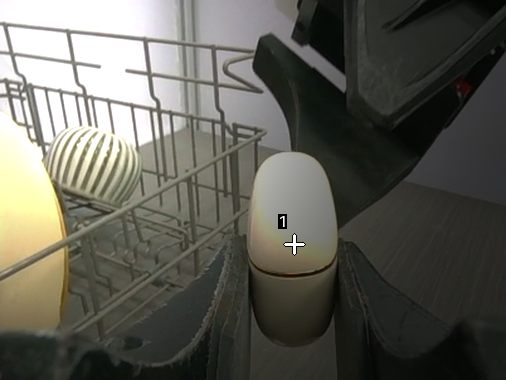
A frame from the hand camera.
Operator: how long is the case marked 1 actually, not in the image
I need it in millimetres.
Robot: About 50 mm.
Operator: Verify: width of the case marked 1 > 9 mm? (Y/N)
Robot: Y.
